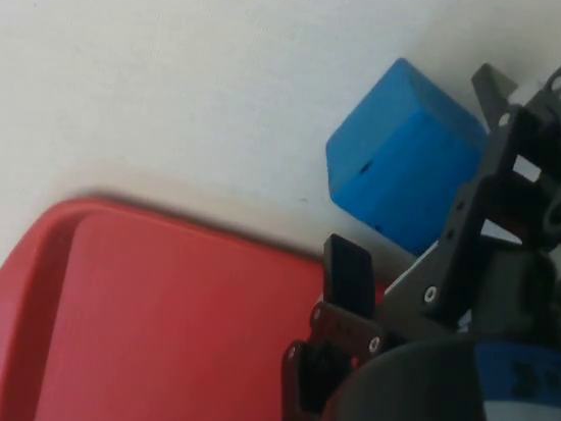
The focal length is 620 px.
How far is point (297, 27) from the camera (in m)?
0.240
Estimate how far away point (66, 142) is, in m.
0.265
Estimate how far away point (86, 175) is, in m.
0.276
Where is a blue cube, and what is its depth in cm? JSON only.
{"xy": [402, 153], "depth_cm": 22.1}
